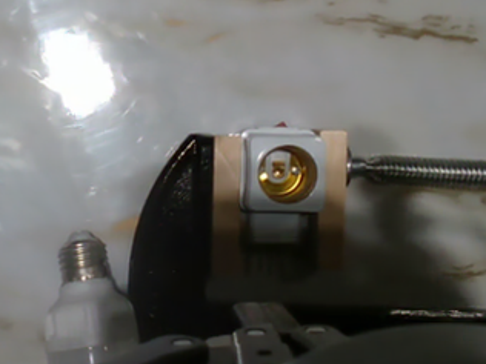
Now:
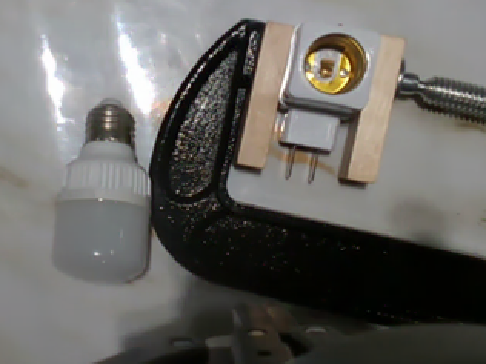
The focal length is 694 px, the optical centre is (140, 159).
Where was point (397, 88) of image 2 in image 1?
[347, 176]
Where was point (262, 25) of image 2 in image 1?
[210, 139]
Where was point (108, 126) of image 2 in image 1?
[82, 263]
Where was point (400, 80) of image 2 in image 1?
[349, 167]
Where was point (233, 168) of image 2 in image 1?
[207, 273]
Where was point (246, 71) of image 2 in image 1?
[204, 185]
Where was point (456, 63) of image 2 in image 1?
[396, 134]
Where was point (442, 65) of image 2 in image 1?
[383, 137]
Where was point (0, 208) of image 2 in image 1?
out of view
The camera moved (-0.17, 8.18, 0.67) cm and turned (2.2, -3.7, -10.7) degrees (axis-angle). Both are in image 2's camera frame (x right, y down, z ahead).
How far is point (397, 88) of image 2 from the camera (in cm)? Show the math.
Same point in image 1: (347, 176)
Lens distortion: small
With the camera's turn undone = (347, 176) rotated by (-2.2, 3.7, 10.7) degrees = (388, 247)
Disparity in y = 247 - 88 = 159 px
Pixels from centre = 247 - 159 = 88 px
Depth = (focal length · move down - pixels from centre · move ahead) / disparity = (694 · 8.18 - 88 · 0.67) / 159 = (5676.92 - 58.96) / 159 = 5617.96 / 159 = 35.3 cm
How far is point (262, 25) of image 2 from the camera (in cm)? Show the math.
Same point in image 1: (210, 139)
Lens distortion: small
With the camera's turn undone = (210, 139) rotated by (-2.2, 3.7, 10.7) degrees = (255, 183)
Disparity in y = 183 - 25 = 158 px
Pixels from centre = 183 - 159 = 24 px
Depth = (focal length · move down - pixels from centre · move ahead) / disparity = (694 · 8.18 - 24 · 0.67) / 158 = (5676.92 - 16.08) / 158 = 5660.84 / 158 = 35.8 cm
